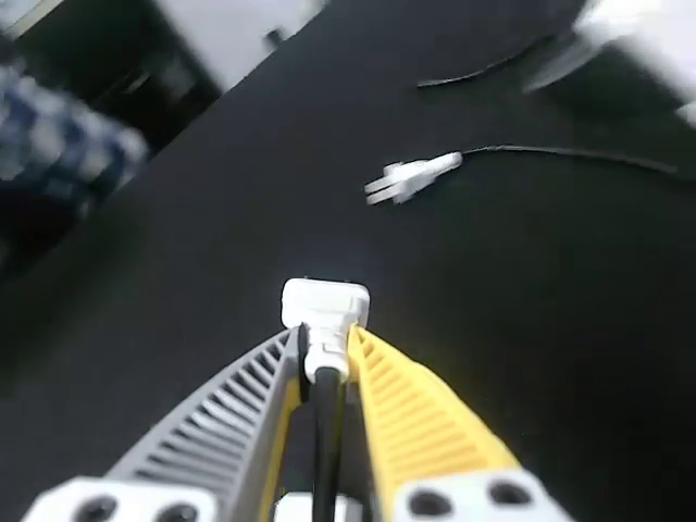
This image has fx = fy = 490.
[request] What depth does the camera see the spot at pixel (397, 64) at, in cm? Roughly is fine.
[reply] roughly 38 cm
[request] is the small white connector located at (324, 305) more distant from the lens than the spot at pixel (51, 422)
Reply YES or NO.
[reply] NO
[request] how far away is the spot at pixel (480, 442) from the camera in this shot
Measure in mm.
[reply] roughly 85 mm
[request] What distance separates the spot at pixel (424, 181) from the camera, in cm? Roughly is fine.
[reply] roughly 28 cm
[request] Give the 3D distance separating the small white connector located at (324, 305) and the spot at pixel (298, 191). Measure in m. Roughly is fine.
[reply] roughly 0.22 m
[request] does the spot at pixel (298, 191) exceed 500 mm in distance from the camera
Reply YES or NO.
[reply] NO
